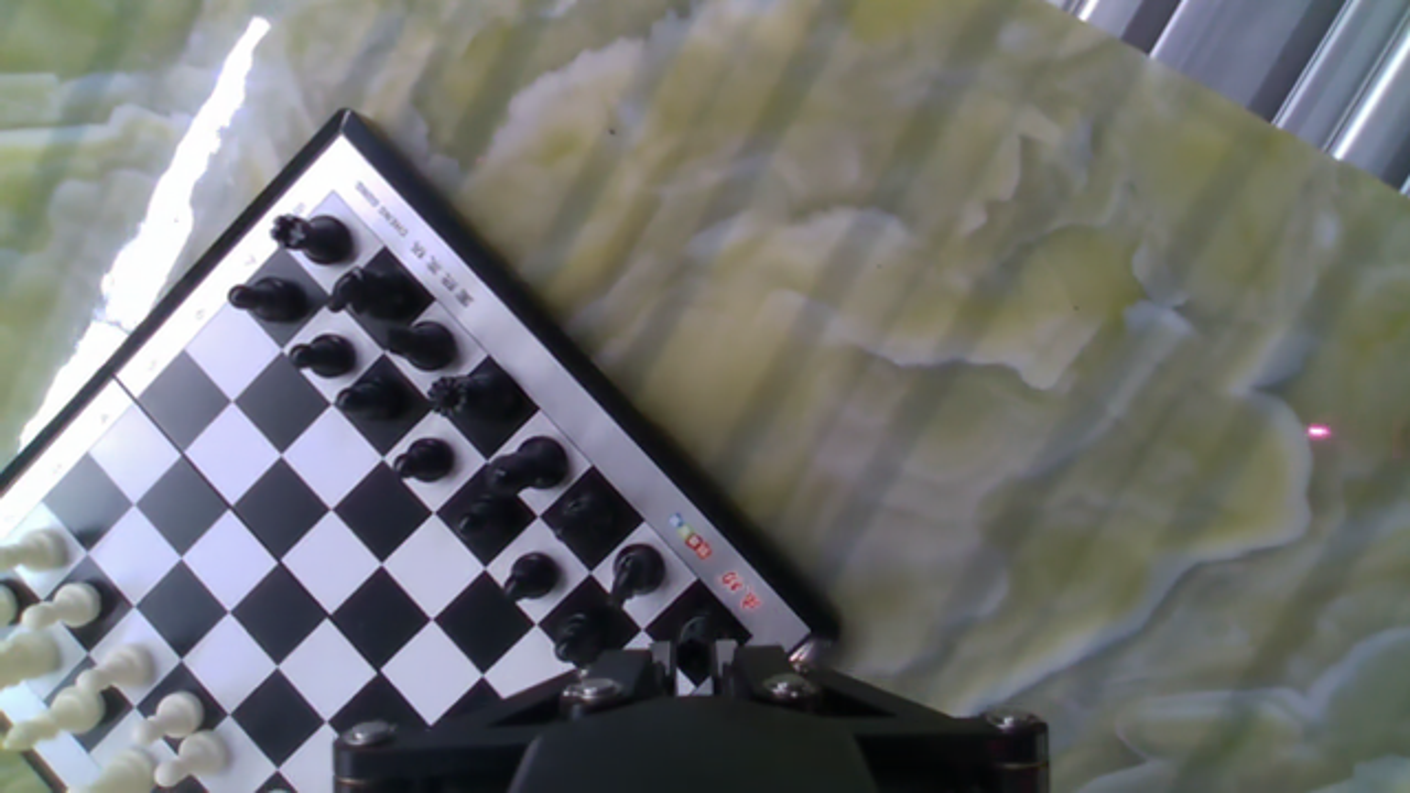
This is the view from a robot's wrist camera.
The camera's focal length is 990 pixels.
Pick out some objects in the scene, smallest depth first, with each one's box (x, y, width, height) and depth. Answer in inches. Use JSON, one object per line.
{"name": "black chess piece", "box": [610, 544, 55, 62], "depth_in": 10.9}
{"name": "black chess piece", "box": [485, 436, 83, 60], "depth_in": 11.1}
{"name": "black chess piece", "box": [328, 269, 88, 53], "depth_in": 11.1}
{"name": "black chess piece", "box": [430, 366, 92, 55], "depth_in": 11.1}
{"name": "black chess piece", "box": [505, 553, 55, 48], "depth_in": 11.2}
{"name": "black chess piece", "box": [388, 322, 70, 50], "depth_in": 11.2}
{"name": "black chess piece", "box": [394, 438, 60, 44], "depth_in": 11.3}
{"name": "black chess piece", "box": [271, 216, 84, 48], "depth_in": 11.4}
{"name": "black chess piece", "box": [289, 335, 68, 42], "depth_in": 11.4}
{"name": "black chess piece", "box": [335, 377, 70, 44], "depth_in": 11.4}
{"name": "black chess piece", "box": [227, 278, 81, 46], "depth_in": 11.5}
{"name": "white chess piece", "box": [154, 731, 75, 55], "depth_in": 11.8}
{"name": "white chess piece", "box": [132, 692, 73, 53], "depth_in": 11.9}
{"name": "black and white chessboard", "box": [0, 112, 837, 681], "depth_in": 11.9}
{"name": "white chess piece", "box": [0, 632, 59, 55], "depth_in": 12.0}
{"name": "white chess piece", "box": [22, 582, 79, 48], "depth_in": 12.0}
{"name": "white chess piece", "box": [4, 687, 100, 64], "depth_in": 12.0}
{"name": "white chess piece", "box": [75, 643, 79, 49], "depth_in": 12.1}
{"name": "white chess piece", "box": [0, 529, 68, 42], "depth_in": 12.1}

